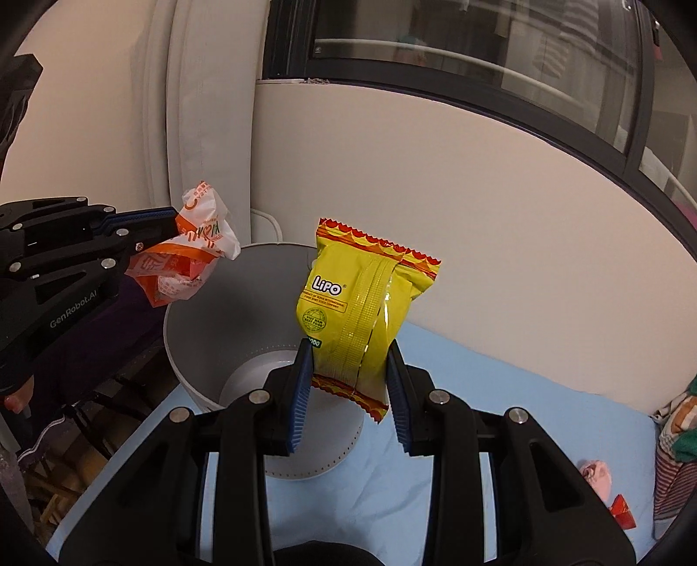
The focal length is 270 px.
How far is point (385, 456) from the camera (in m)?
0.367
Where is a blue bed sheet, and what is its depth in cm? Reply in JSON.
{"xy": [371, 503], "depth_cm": 30.2}
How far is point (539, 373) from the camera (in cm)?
52.1
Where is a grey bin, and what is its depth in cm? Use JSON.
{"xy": [238, 329], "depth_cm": 32.8}
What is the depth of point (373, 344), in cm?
11.1
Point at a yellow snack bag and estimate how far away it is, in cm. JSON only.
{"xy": [364, 281], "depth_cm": 12.0}
